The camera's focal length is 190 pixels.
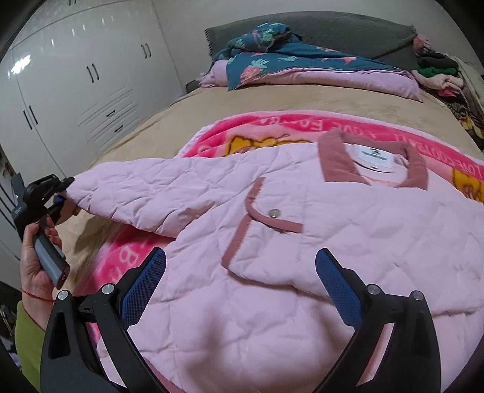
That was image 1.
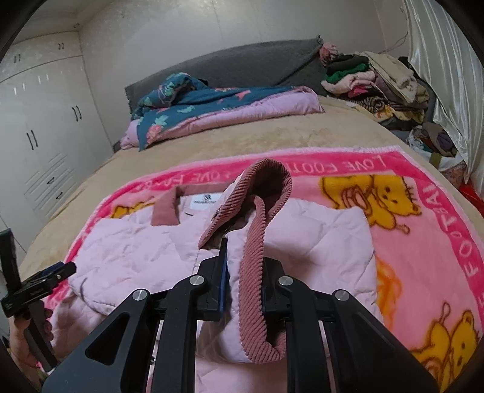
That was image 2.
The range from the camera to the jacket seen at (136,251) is 232 millimeters.
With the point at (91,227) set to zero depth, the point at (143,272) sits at -230 millimeters.
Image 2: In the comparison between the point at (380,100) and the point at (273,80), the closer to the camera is the point at (380,100).
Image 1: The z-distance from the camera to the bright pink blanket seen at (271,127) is 457 millimeters.
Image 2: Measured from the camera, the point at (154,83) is 1530 millimeters away.
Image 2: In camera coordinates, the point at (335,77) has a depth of 1098 millimeters.
